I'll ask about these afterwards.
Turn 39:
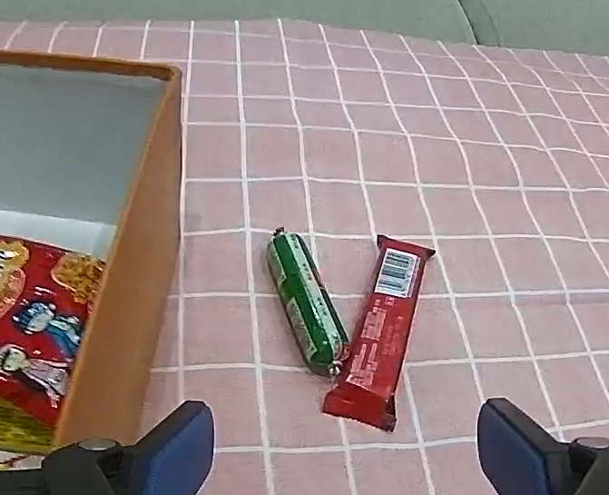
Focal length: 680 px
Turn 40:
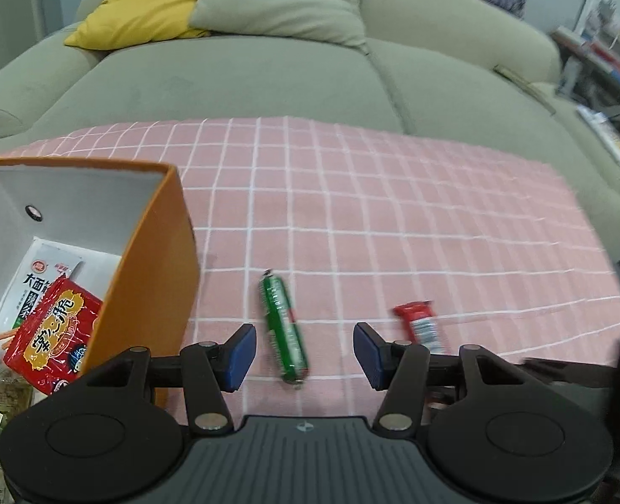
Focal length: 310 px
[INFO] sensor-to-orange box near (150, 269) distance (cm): 15
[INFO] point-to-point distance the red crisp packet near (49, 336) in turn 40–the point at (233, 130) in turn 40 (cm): 33
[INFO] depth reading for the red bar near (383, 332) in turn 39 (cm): 34
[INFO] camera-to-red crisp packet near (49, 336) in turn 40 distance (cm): 15
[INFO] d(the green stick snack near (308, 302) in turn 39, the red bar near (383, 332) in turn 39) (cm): 4
